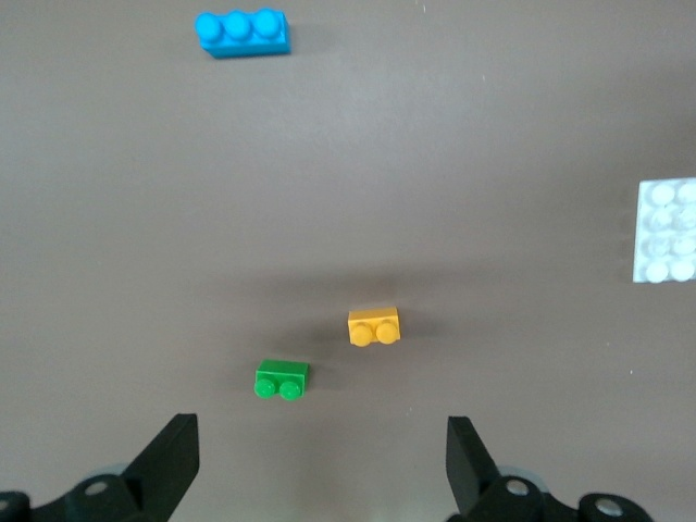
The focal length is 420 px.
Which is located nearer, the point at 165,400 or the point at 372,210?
the point at 372,210

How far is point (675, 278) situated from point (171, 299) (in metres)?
0.643

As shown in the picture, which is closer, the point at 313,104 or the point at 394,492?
the point at 313,104

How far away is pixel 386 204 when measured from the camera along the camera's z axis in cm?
51.8

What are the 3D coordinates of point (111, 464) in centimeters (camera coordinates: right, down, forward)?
(-35.6, 29.6, 62.0)

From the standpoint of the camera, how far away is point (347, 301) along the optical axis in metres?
0.549

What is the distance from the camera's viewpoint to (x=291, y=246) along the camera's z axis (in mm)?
533

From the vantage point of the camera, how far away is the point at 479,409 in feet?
1.913

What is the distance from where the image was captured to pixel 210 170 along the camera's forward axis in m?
0.513

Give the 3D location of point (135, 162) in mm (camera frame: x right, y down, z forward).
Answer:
(-264, -126, 512)

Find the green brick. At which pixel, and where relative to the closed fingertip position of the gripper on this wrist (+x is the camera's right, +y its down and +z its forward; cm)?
(281, 378), offset (-7.7, 7.8, 35.8)

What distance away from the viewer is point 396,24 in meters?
0.468

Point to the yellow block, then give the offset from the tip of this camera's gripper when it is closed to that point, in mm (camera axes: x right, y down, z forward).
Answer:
(372, 327), offset (36, 15, 357)

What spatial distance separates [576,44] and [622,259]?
26.3cm

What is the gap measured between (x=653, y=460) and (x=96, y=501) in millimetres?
734

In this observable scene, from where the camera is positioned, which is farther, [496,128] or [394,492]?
[394,492]

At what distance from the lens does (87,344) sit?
0.574m

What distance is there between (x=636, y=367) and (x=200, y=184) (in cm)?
61.8

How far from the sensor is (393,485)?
61.8 centimetres
